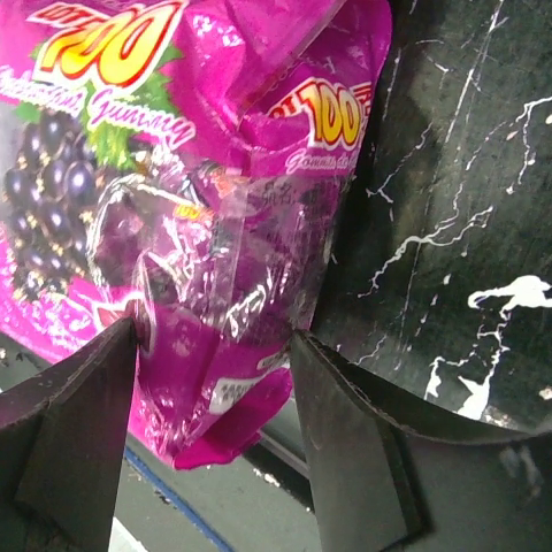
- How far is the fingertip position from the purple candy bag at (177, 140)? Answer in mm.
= 66
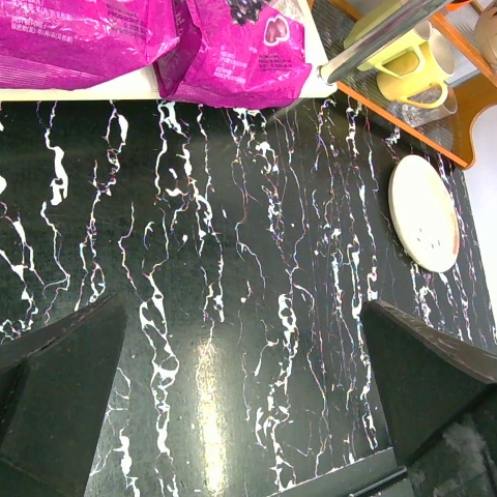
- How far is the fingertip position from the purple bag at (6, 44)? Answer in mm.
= 200
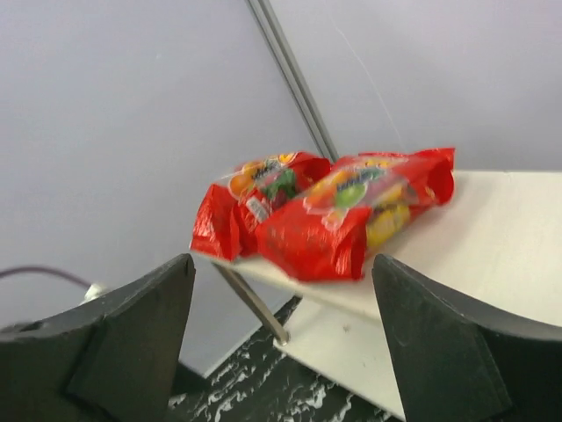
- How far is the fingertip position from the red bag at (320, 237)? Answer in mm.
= 143
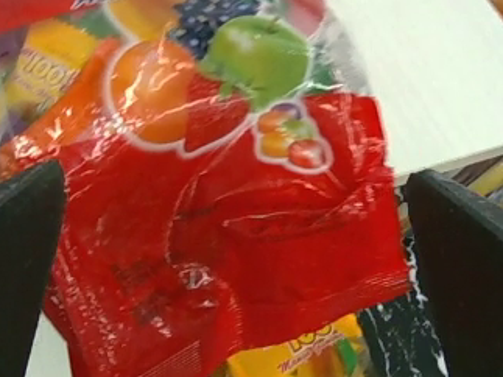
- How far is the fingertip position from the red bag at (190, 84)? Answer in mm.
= 59
